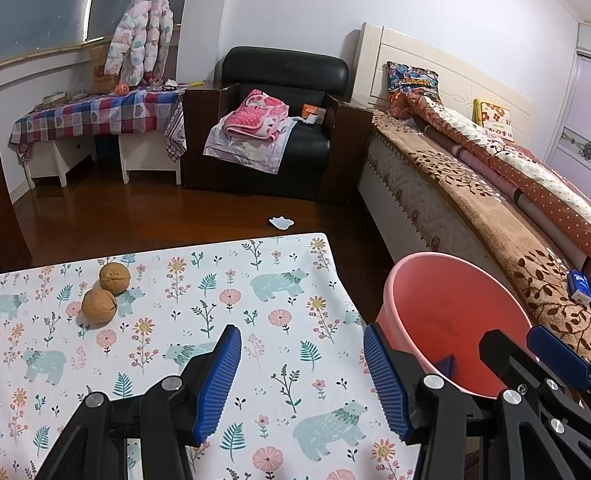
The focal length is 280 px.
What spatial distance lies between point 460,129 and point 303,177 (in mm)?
794

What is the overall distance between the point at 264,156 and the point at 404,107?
2.929 feet

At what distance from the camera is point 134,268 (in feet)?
0.92

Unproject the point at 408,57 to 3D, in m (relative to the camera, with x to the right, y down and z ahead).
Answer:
(0.753, -1.267, 1.489)

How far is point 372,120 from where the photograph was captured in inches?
52.31

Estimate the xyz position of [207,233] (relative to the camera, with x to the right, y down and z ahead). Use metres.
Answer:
(-0.380, -0.031, 1.163)

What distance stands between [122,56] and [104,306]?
1.61 metres

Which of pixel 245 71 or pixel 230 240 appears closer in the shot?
pixel 230 240

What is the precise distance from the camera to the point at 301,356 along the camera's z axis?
0.24 meters

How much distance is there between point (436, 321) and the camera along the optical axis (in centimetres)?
39.1

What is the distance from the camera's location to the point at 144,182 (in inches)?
57.40

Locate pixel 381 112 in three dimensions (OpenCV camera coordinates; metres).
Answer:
(0.526, -0.805, 1.546)

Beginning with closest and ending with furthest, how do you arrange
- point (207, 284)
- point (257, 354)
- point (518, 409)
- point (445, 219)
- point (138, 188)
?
point (518, 409) < point (257, 354) < point (207, 284) < point (445, 219) < point (138, 188)

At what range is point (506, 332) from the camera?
11.38 inches

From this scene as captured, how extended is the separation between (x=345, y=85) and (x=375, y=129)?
616 mm

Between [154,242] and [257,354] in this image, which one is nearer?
[257,354]

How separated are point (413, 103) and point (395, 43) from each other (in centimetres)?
56.2

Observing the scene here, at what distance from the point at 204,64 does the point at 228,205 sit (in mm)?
1071

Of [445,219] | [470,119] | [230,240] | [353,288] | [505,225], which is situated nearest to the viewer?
[505,225]

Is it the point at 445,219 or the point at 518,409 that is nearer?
the point at 518,409

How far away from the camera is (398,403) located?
0.223 ft

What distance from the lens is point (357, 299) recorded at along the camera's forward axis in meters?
0.99

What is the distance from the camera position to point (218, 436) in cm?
16.9
